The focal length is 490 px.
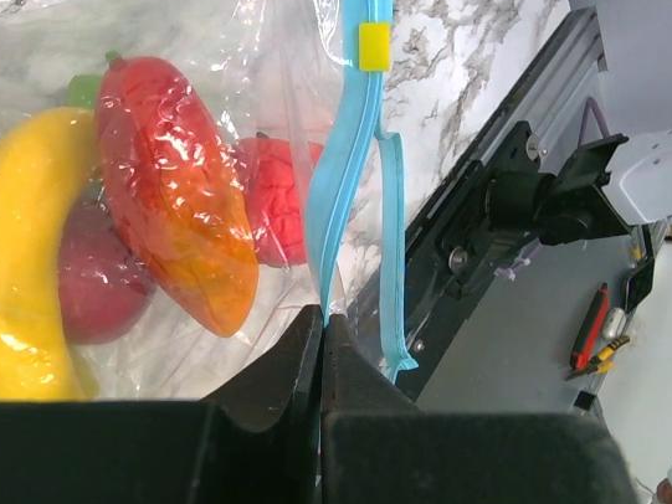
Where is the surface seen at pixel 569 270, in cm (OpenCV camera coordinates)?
(34.2, 2.7, 70.3)

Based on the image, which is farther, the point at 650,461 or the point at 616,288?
the point at 650,461

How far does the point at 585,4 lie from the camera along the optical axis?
618mm

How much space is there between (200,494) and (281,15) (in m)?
0.339

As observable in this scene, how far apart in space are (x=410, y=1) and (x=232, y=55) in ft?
0.624

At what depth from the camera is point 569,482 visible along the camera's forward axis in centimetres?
3.0

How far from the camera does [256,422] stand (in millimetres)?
66

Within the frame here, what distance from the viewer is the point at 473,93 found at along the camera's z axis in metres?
0.493

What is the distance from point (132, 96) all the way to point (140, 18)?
0.107 m

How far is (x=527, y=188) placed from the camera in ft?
1.573

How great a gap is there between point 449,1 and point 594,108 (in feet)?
1.143

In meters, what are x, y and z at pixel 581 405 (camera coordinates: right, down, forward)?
(0.414, 0.258, 0.801)

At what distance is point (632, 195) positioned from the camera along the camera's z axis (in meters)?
0.394

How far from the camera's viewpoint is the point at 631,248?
869mm

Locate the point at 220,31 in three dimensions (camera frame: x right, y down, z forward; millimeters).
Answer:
(-71, -136, 302)

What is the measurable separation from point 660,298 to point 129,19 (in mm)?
2977

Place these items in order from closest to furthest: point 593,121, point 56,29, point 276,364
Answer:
point 276,364 → point 56,29 → point 593,121

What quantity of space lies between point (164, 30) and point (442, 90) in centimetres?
26.7

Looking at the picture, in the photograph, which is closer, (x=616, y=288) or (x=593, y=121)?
(x=593, y=121)

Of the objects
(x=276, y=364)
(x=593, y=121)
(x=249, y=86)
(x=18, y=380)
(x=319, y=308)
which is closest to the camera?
(x=276, y=364)

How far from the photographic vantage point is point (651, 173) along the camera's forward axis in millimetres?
371

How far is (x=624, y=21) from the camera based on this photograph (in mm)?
609

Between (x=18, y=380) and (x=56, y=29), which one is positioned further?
(x=56, y=29)
